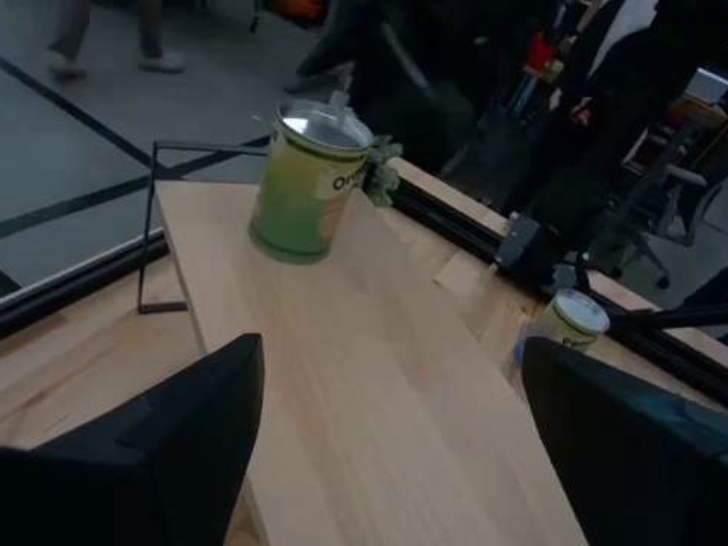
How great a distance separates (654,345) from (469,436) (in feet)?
1.807

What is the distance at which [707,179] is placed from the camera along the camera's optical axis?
8.992 ft

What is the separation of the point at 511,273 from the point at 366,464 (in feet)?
1.783

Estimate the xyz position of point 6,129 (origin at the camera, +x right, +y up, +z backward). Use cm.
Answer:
(-149.2, 59.8, -201.9)

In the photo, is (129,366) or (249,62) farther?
(249,62)

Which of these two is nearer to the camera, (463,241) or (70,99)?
(463,241)

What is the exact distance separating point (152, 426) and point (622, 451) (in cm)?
6.9

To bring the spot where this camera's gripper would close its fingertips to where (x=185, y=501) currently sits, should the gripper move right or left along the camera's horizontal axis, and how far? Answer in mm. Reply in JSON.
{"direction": "left", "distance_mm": 34}

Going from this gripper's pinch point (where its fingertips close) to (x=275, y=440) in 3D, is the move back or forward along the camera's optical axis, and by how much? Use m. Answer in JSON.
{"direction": "forward", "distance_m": 0.145}

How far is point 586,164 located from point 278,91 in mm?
2974

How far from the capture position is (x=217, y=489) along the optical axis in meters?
0.079

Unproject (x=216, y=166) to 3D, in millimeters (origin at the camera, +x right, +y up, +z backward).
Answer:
(-710, 512, -2347)

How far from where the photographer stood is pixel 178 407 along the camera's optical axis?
70 mm

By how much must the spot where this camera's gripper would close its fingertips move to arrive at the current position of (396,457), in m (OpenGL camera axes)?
(0.009, -0.083, -0.164)

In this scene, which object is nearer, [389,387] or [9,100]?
[389,387]

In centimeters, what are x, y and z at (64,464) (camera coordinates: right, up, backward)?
(-2.7, -1.8, -4.4)

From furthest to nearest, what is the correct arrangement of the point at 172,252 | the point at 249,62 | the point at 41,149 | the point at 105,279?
1. the point at 249,62
2. the point at 41,149
3. the point at 105,279
4. the point at 172,252

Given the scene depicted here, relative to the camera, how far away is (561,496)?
0.291m

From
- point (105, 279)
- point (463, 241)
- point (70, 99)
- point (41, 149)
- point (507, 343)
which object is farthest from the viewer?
point (70, 99)

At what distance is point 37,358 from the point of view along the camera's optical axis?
39.3cm

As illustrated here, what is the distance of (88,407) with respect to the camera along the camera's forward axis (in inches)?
14.87

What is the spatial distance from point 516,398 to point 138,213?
1.889 metres

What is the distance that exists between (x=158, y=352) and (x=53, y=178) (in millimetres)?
1850

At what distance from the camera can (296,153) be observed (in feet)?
1.040

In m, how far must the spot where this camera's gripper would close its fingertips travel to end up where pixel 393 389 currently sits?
0.209

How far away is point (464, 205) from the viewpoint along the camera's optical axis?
873 mm

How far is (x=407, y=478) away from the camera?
26.6cm
